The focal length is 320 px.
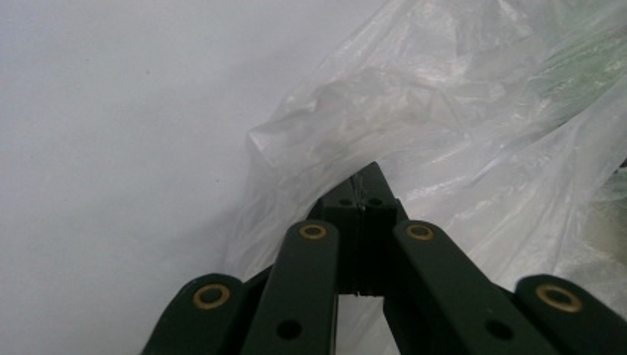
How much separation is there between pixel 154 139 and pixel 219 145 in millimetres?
19

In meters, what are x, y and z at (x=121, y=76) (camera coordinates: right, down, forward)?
(-0.059, -0.031, 0.098)

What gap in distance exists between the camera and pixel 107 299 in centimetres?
8.5

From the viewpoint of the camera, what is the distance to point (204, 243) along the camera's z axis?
0.097 meters

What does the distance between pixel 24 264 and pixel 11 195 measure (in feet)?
0.060

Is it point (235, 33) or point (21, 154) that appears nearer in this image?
point (21, 154)

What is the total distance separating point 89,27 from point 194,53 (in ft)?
0.101

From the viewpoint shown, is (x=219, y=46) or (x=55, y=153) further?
(x=219, y=46)

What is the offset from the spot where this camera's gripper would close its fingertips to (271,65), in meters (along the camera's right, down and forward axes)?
(-0.025, -0.042, 0.002)

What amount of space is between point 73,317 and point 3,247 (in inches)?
0.97

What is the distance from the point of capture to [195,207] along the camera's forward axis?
0.319 feet

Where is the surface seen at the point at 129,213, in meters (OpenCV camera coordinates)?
(-0.053, 0.010, 0.091)

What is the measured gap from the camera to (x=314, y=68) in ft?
0.352

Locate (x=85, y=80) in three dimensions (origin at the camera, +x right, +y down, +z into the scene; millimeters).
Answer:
(-68, -29, 95)

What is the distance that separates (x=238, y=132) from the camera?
107 mm

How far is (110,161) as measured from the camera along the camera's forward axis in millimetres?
93

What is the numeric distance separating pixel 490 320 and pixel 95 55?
0.121 meters

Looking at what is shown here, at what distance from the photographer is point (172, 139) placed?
0.099 meters

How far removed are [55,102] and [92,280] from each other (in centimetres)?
5.1

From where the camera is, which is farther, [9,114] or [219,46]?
[219,46]

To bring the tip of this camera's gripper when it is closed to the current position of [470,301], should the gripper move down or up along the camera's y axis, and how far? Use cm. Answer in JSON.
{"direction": "down", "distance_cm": 1.8}

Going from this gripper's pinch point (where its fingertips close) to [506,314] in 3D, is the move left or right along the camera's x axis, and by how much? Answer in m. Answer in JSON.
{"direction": "right", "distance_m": 0.020}

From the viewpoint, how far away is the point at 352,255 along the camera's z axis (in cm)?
8.2

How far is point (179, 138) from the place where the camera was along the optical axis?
10.0 cm

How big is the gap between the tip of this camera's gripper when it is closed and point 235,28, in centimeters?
6.6
